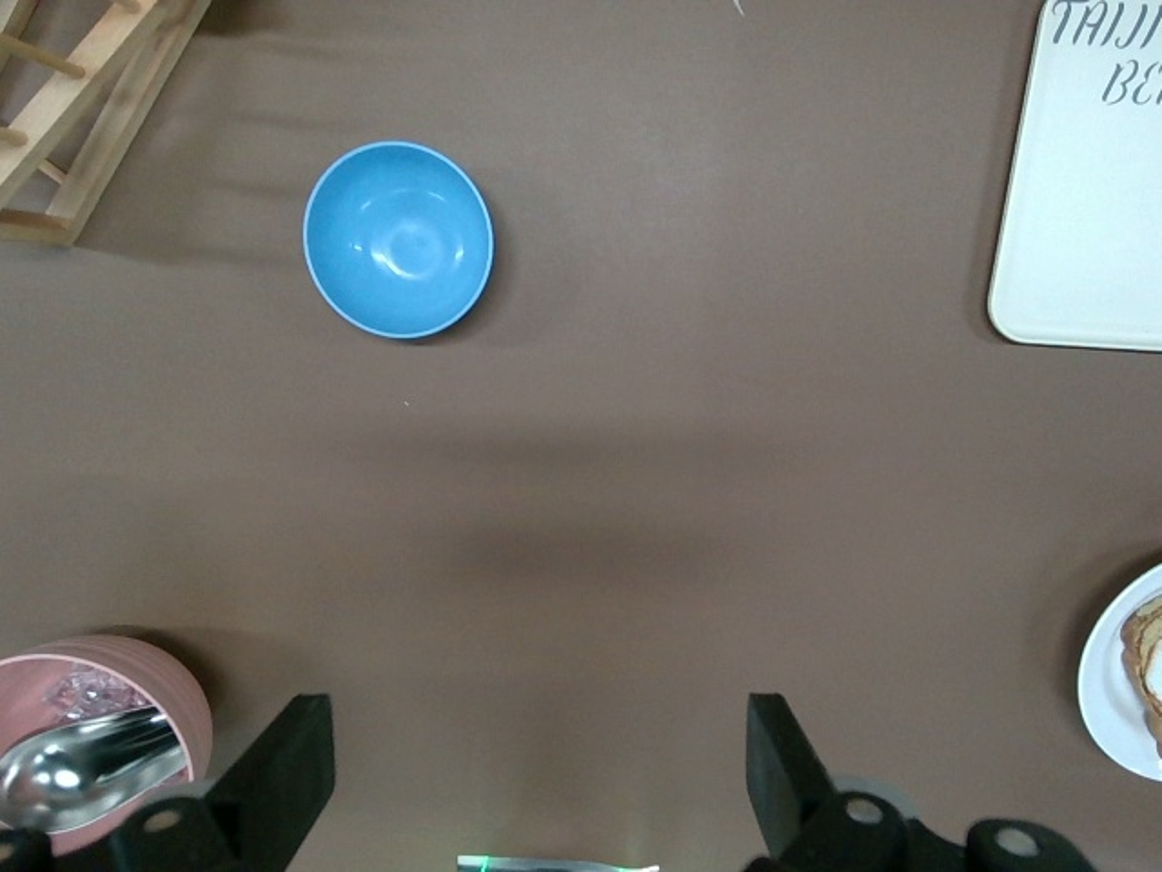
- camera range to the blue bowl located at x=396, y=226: 52.5 cm.
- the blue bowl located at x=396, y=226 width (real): 13.2 cm.
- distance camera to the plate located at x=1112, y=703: 60.8 cm.
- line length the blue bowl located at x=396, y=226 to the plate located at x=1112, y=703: 72.1 cm.
